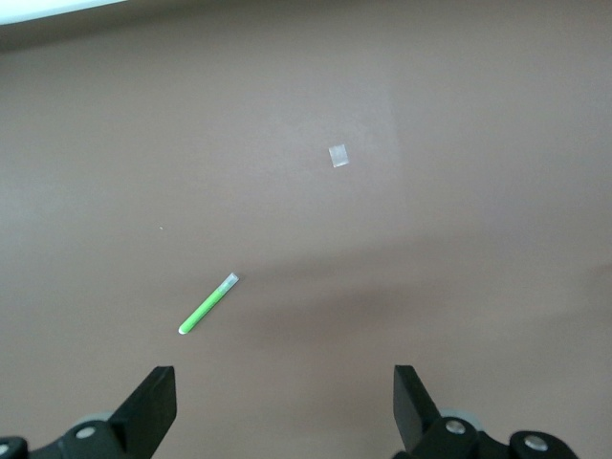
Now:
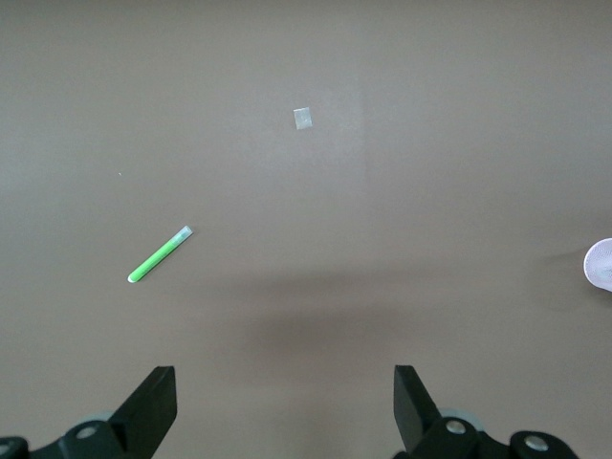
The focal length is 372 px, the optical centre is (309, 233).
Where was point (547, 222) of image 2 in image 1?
[594, 233]
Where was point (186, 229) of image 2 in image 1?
[233, 276]
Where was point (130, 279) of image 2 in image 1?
[181, 331]
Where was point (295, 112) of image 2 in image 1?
[331, 150]
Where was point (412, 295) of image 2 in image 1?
[464, 319]
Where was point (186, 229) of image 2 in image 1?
[233, 277]
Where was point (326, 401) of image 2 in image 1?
[387, 432]
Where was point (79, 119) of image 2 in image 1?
[117, 178]
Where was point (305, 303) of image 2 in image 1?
[357, 337]
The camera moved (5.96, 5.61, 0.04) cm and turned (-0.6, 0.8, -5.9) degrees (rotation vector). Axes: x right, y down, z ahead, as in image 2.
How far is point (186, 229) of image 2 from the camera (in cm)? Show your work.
In image 1: (233, 276)
Lens distortion: small
Without the rotation = (233, 276) rotated by (0.6, -0.8, 5.9) degrees = (224, 264)
Parallax in x = 224 - 186 = 38 px
Pixels from centre = 224 - 309 = -85 px
Depth = (focal length * move right - pixels from centre * move ahead) / parallax = (372 * 5.96 - (-85) * 0.04) / 38 = (2217.12 - (-3.4)) / 38 = 2220.52 / 38 = 58.4 cm
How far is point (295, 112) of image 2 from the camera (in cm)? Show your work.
In image 1: (331, 150)
Lens distortion: small
Without the rotation = (331, 150) rotated by (0.6, -0.8, 5.9) degrees = (334, 148)
Parallax in x = 334 - 295 = 39 px
Pixels from centre = 334 - 309 = 25 px
Depth = (focal length * move right - pixels from centre * move ahead) / parallax = (372 * 5.96 - 25 * 0.04) / 39 = (2217.12 - 1) / 39 = 2216.12 / 39 = 56.8 cm
